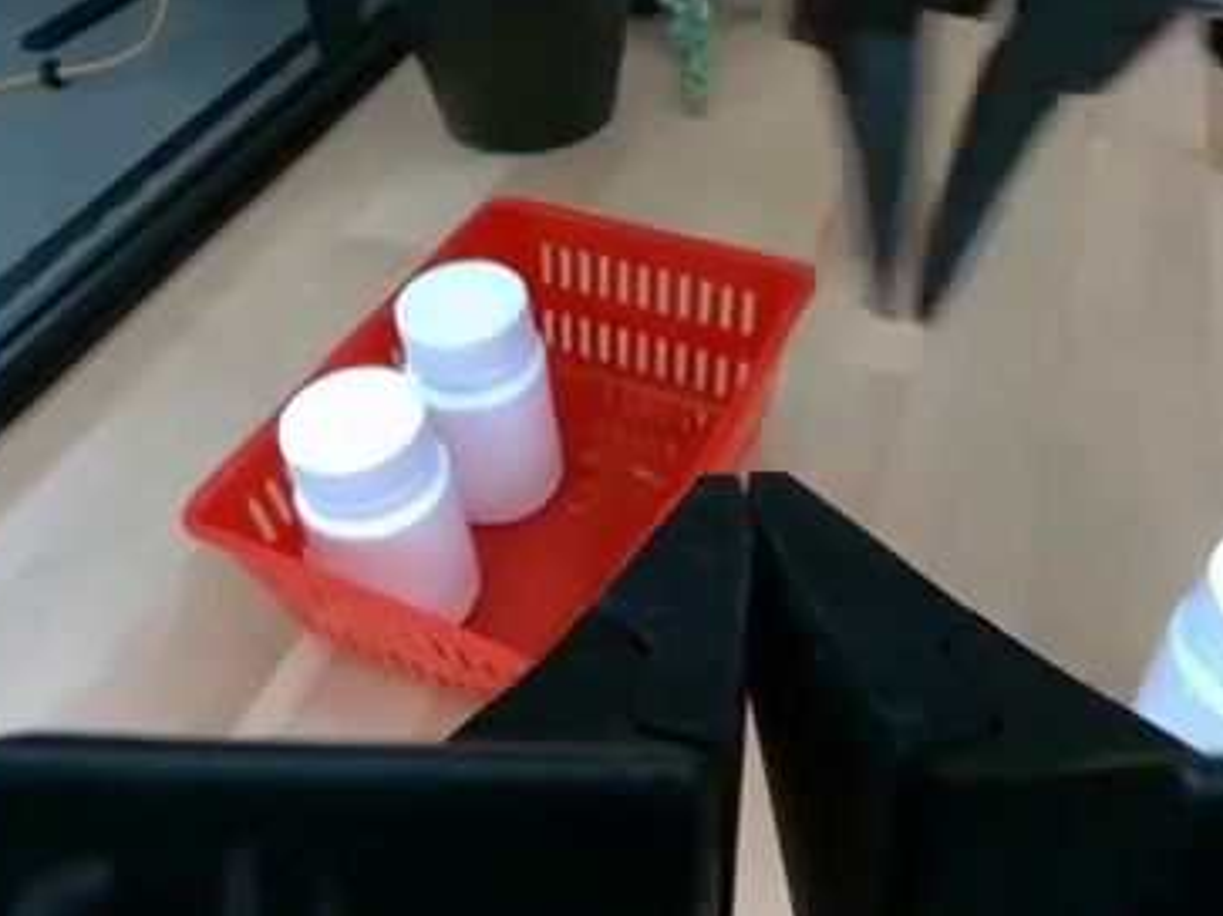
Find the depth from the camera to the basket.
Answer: 34.4 centimetres
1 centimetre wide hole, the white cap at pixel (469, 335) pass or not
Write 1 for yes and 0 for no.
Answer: 0
